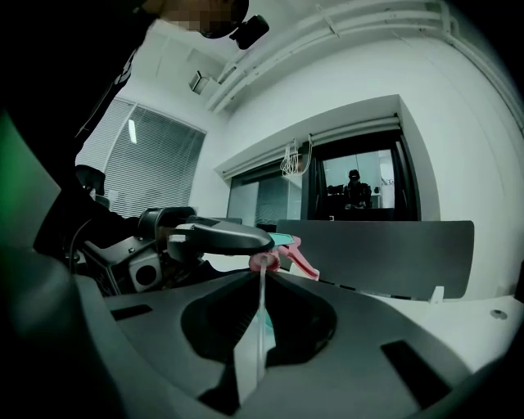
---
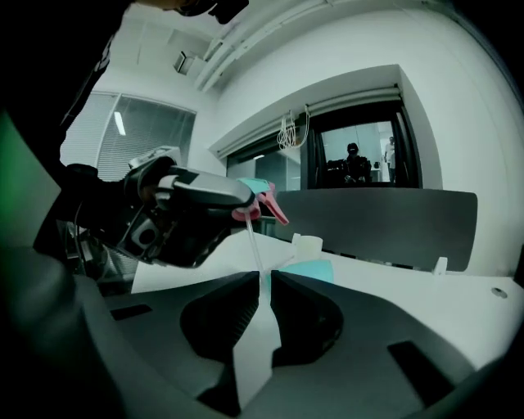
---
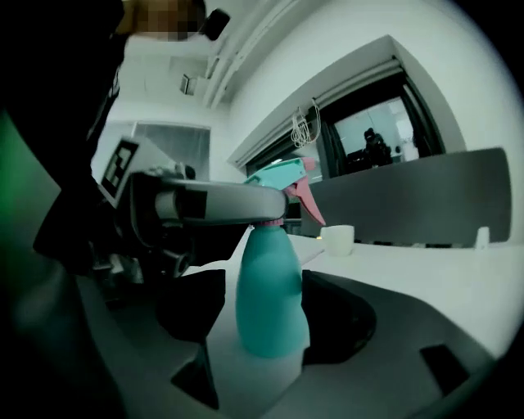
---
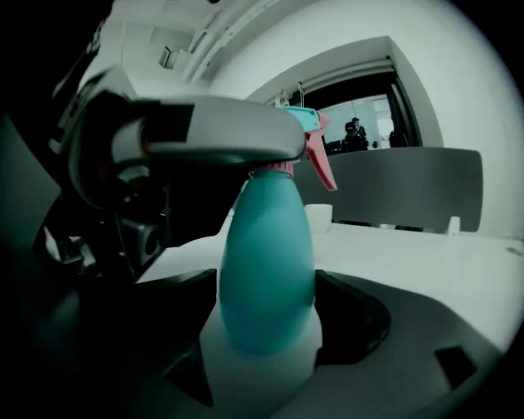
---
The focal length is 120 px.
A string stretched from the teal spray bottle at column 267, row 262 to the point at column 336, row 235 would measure 1.1 feet.
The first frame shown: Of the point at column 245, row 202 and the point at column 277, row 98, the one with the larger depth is the point at column 245, row 202.
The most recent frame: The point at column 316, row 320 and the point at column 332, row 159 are 1.5 feet apart.
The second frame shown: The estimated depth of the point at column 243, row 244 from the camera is 1.8 feet.
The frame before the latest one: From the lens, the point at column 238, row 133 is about 4.8 feet away.
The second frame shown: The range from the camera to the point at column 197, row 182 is 0.4 feet.
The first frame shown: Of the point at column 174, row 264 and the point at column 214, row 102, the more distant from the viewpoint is the point at column 214, row 102.
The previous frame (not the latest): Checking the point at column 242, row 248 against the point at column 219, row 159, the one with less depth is the point at column 242, row 248.
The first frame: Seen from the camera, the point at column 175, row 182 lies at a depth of 4.8 feet.
